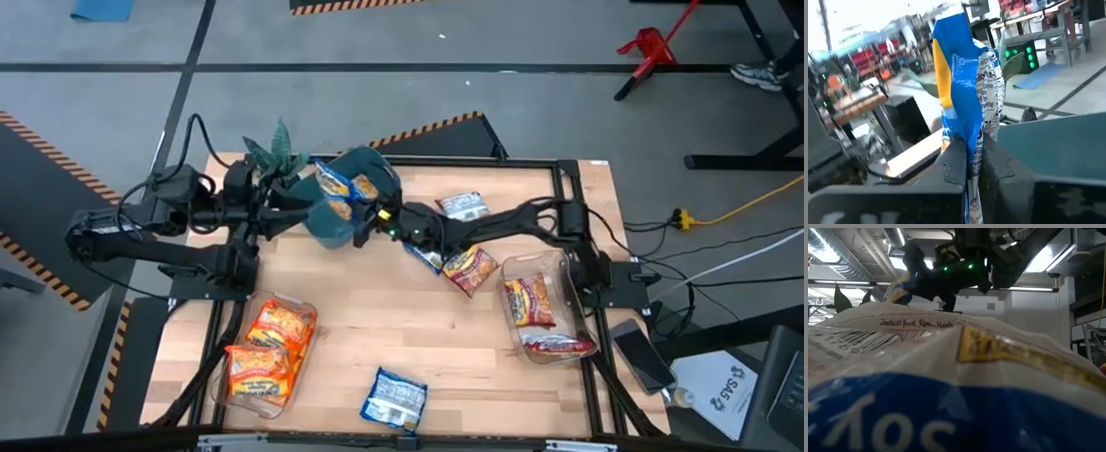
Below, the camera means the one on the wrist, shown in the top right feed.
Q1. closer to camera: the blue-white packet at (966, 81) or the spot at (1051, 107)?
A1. blue-white packet at (966, 81)

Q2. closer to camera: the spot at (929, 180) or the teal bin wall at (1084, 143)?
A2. spot at (929, 180)

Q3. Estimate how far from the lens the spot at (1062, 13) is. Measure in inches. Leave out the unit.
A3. 108.4

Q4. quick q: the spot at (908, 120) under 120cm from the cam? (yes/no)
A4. no

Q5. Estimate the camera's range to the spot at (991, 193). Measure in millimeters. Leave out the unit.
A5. 67

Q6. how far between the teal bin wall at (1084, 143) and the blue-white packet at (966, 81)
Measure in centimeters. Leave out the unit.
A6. 24.2

